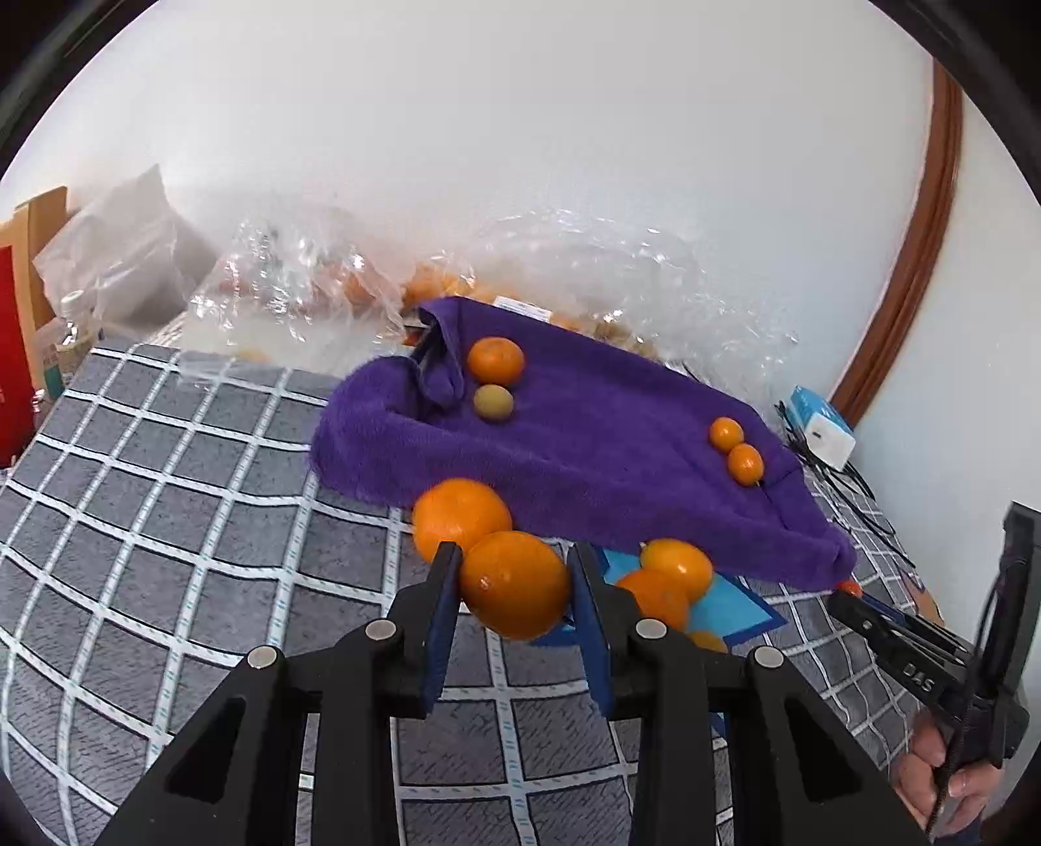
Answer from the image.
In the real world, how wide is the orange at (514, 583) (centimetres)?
Roughly 3.2 centimeters.
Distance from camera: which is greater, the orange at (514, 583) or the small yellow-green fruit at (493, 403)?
The small yellow-green fruit.
